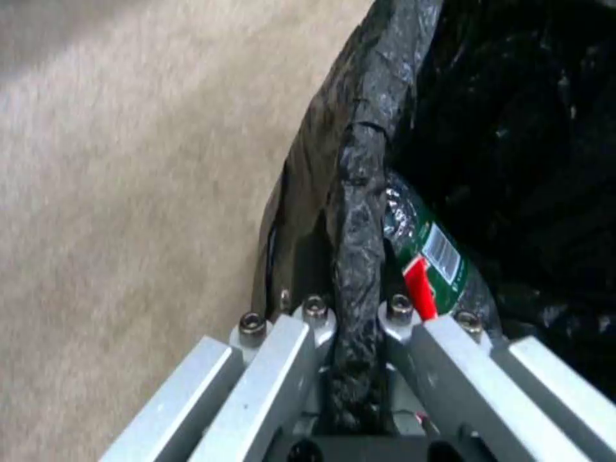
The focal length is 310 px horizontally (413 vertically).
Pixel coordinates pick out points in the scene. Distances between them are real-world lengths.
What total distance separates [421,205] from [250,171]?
25.9cm

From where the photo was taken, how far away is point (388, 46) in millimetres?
109

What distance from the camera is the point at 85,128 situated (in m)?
0.354

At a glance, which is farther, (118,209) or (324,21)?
(324,21)

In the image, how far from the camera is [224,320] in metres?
0.352

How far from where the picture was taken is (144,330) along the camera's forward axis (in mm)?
323

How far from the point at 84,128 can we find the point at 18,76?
77 millimetres

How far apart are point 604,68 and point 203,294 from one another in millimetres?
350

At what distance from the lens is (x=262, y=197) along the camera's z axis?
16.03 inches

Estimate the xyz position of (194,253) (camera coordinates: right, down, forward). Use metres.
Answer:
(-0.130, 0.020, 0.360)

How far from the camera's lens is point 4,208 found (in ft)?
1.011

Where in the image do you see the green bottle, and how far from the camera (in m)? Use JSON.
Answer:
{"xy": [430, 250], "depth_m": 0.197}

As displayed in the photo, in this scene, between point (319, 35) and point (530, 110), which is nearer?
point (530, 110)

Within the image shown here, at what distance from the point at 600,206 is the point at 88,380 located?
41.6cm

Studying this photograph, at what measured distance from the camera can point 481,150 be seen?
0.679 ft

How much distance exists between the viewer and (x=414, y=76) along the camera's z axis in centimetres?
11.1

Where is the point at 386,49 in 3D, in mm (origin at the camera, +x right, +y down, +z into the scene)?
(28, -47, 108)

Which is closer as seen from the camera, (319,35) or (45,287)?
(45,287)
